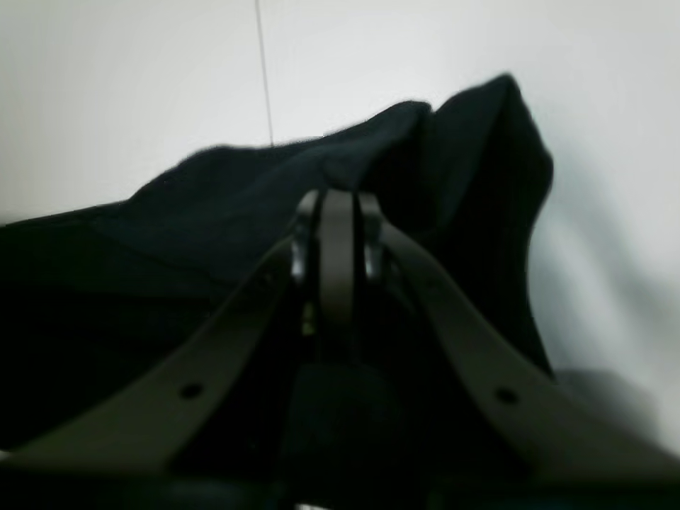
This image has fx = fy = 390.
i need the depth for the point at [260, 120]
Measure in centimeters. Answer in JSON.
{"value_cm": 26.0}
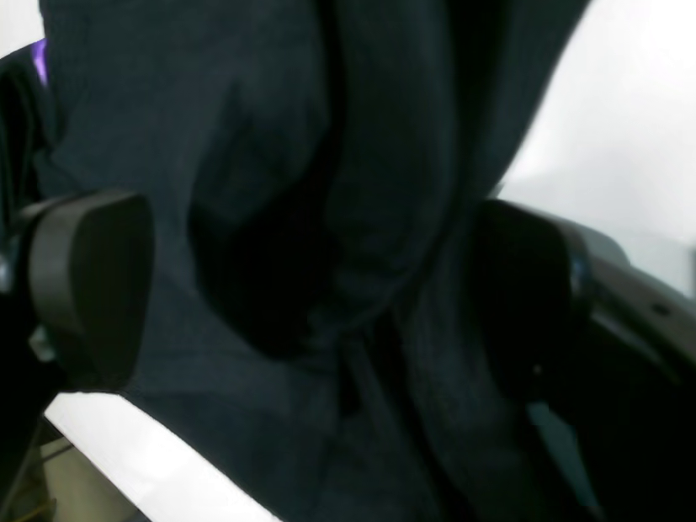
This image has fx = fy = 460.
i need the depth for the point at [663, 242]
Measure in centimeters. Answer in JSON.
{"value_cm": 9.4}
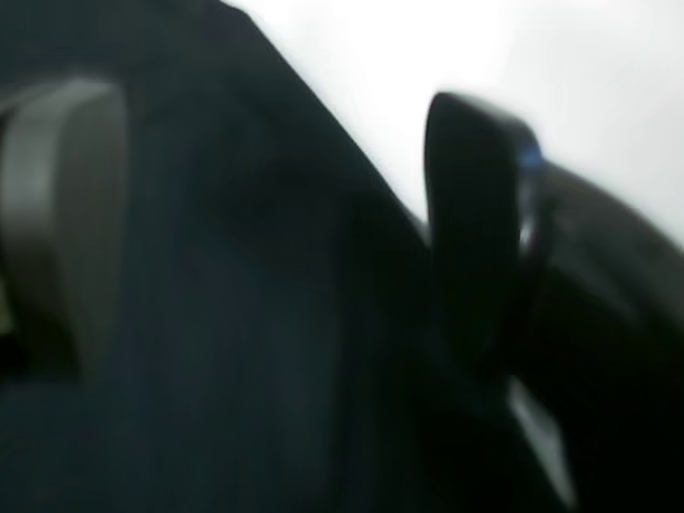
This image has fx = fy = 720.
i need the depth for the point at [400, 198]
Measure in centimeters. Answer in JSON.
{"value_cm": 18.1}
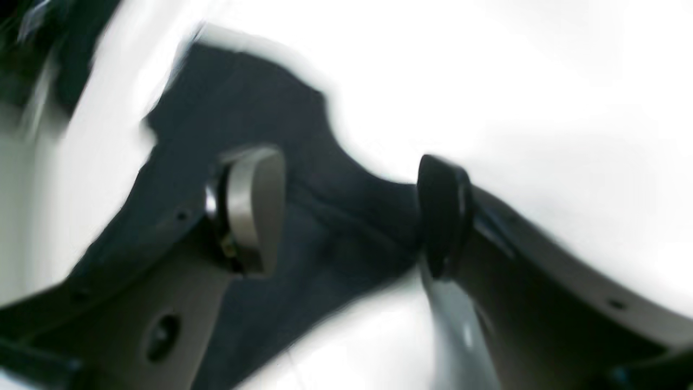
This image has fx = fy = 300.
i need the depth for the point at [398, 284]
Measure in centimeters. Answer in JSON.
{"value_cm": 20.3}
